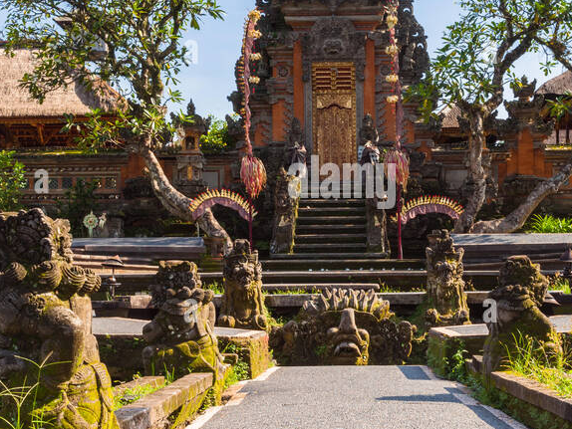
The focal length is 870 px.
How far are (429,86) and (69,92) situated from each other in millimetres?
14531

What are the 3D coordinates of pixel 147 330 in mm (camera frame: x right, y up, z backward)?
(-1316, -1120, -8383)

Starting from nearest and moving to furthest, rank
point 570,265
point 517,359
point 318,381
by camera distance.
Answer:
1. point 517,359
2. point 318,381
3. point 570,265

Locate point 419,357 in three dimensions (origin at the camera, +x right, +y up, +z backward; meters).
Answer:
(1.84, -1.98, -11.83)

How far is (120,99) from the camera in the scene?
20132 millimetres

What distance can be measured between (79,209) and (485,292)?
41.5ft

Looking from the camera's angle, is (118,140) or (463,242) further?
(118,140)

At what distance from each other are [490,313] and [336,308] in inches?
148

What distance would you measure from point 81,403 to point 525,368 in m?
4.46

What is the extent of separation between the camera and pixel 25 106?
1134 inches

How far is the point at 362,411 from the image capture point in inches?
288

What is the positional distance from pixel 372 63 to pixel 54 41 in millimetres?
8439

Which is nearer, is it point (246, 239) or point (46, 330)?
point (46, 330)

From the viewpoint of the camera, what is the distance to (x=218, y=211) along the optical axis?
21359 millimetres

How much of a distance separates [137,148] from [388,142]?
593cm

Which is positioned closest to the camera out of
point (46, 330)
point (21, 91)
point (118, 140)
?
point (46, 330)

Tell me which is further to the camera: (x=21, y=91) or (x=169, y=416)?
(x=21, y=91)

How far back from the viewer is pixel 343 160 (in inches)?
942

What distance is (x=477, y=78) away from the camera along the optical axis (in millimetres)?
18803

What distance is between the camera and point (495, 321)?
806cm

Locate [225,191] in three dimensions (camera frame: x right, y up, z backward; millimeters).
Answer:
(-1453, 556, -21245)

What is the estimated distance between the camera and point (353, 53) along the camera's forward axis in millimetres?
22850

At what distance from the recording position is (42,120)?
28.7 meters
